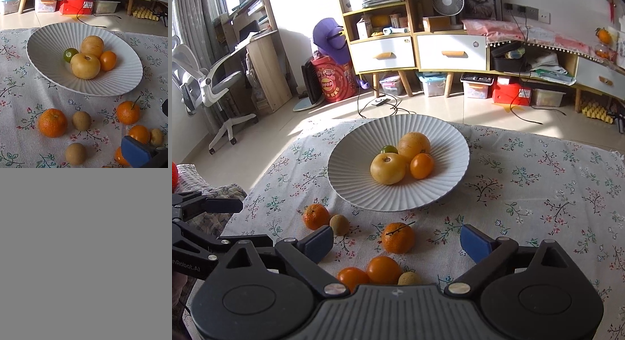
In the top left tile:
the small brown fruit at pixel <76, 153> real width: 2.6 cm
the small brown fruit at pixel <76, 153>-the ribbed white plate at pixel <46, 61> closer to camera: The small brown fruit
